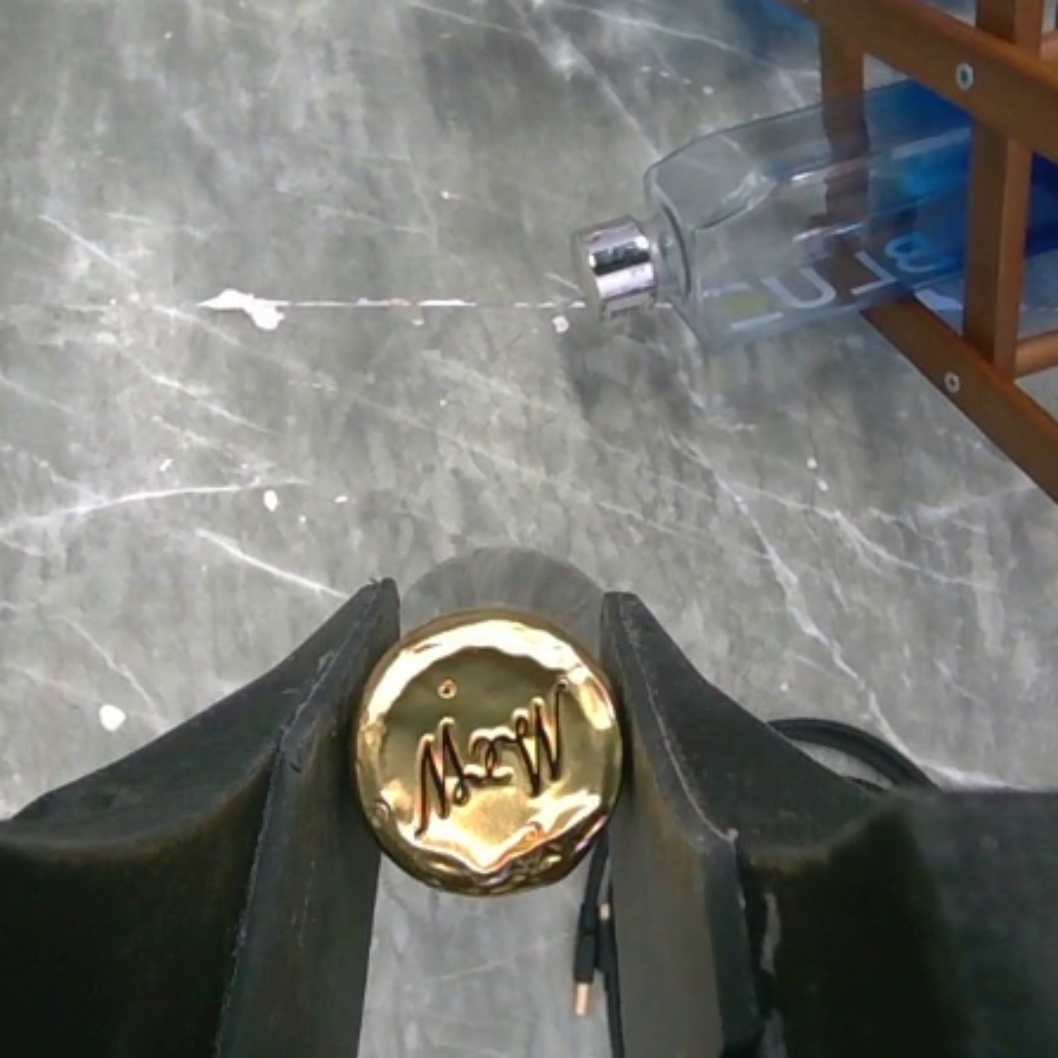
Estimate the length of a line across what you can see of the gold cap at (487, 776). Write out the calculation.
Real span ~ 2.8 cm
Endpoints: (487, 609), (487, 893)
Span in the image = 893 - 609 = 284 px
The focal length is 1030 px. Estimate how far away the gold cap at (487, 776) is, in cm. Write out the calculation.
Depth = focal length * real span / span in the image = 1030 * 2.8 / 284 = 10.2 cm
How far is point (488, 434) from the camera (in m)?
0.433
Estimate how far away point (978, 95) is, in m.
0.295
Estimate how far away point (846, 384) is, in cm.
44.3
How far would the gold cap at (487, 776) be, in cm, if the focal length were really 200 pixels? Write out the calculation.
Depth = focal length * real span / span in the image = 200 * 2.8 / 284 = 2.0 cm
